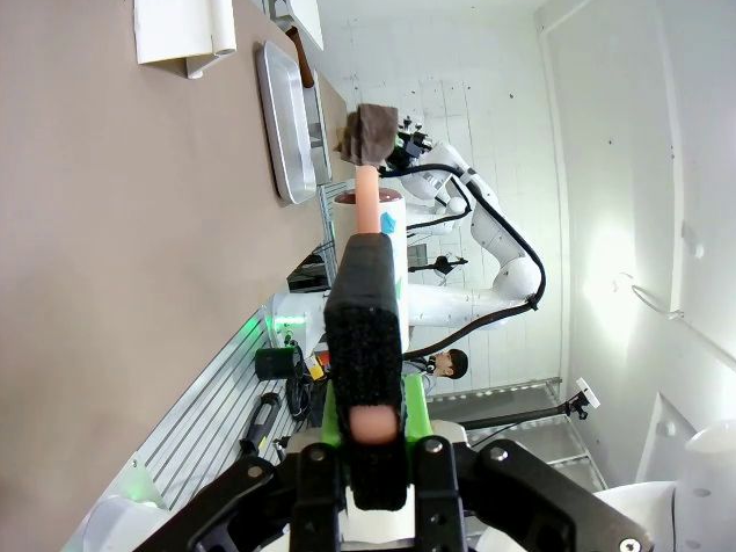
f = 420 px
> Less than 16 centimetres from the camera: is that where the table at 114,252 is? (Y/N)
N
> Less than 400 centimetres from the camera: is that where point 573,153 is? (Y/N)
Y
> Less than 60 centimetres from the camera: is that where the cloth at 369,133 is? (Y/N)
N
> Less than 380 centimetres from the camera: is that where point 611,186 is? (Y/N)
Y
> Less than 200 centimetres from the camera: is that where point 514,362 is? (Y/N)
N
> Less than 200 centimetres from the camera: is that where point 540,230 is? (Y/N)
N
